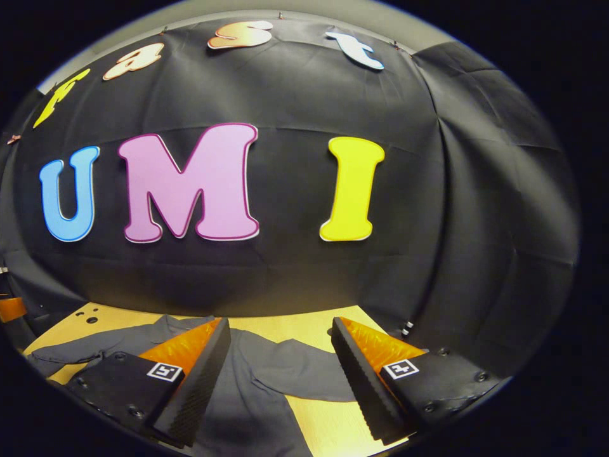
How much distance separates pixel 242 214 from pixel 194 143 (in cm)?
22.9

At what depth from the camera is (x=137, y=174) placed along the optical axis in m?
0.345

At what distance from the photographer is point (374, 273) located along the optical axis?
2.177ft

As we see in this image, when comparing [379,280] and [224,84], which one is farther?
[379,280]

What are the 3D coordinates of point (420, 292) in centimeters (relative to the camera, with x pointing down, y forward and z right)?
(28.4, 69.2, 48.4)

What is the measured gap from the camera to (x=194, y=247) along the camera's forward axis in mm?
456

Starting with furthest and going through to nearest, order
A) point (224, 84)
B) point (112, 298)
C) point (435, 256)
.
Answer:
point (435, 256) > point (112, 298) > point (224, 84)

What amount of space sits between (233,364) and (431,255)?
769 mm

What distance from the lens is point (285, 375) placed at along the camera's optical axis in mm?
339

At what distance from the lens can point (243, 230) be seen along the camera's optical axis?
1.562 ft

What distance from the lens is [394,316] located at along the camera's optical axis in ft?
2.313

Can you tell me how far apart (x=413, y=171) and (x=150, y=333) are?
101.9cm

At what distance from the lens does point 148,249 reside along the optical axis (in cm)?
41.6

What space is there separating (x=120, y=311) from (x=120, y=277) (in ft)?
0.726

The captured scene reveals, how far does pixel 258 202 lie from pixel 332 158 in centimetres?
22.9

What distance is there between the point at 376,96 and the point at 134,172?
0.725 m

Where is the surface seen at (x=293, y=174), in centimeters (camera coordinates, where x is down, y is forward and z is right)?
(-14.8, 47.8, -2.5)

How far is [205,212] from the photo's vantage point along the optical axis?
1.417 ft

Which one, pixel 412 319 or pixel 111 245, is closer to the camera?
pixel 111 245

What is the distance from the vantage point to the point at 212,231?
0.452m

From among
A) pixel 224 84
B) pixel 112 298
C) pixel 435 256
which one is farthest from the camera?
pixel 435 256

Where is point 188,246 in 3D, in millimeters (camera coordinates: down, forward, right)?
(51, 449, -292)

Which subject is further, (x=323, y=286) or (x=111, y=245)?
(x=323, y=286)
